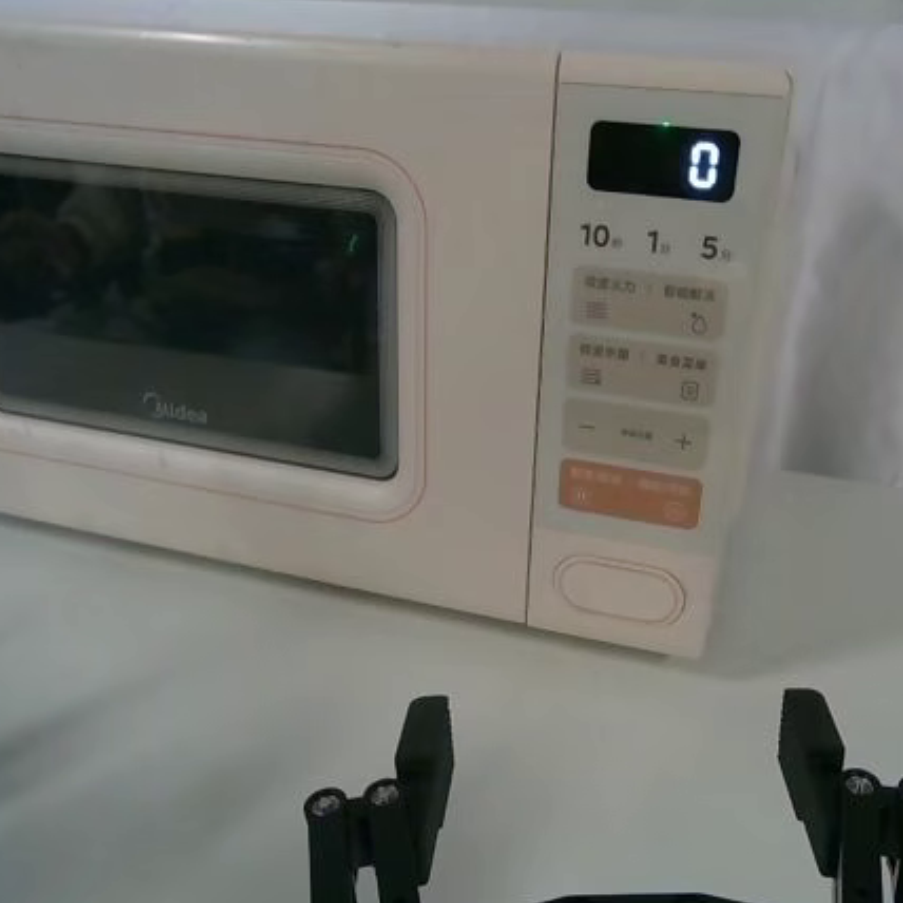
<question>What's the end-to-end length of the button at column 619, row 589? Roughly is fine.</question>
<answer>Maybe 6 cm.</answer>
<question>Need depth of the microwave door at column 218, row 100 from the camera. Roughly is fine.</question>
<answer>32 cm from the camera.</answer>
